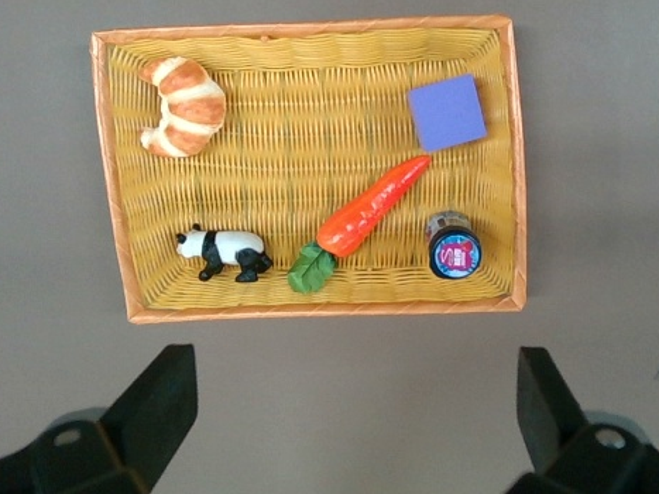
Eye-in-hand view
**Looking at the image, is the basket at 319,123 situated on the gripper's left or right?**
Left.

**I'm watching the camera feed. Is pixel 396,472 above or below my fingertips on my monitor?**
Below.

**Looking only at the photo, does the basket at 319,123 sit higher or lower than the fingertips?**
Higher.

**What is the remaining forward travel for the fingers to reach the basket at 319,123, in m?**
Around 0.417 meters.

